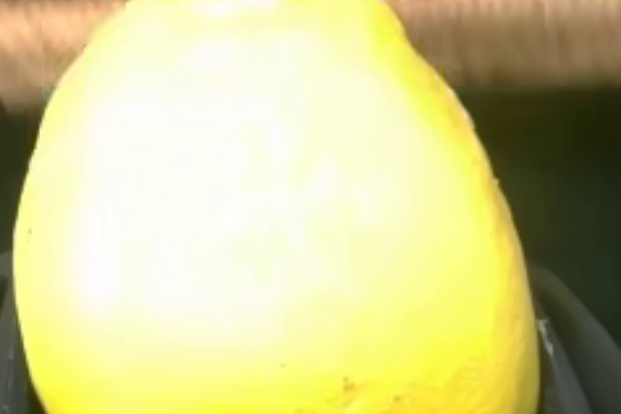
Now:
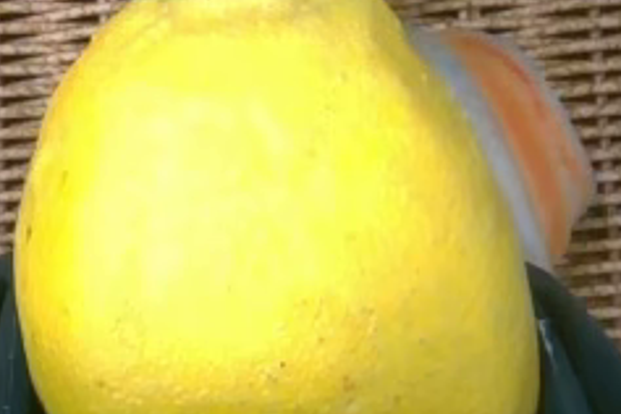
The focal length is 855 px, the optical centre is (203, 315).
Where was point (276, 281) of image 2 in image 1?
moved
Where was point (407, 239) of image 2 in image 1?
moved
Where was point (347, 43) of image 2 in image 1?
moved
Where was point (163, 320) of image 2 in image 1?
moved
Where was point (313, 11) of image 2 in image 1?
moved
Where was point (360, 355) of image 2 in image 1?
moved
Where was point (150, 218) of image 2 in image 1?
moved
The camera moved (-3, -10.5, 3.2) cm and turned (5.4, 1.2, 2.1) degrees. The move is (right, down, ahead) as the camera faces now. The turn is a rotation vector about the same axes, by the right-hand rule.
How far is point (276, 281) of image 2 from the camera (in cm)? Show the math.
In image 1: it moved, so can't triangulate
Depth by eye ≈ 9.0 cm
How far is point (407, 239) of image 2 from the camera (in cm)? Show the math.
In image 1: it moved, so can't triangulate
Depth by eye ≈ 9.1 cm
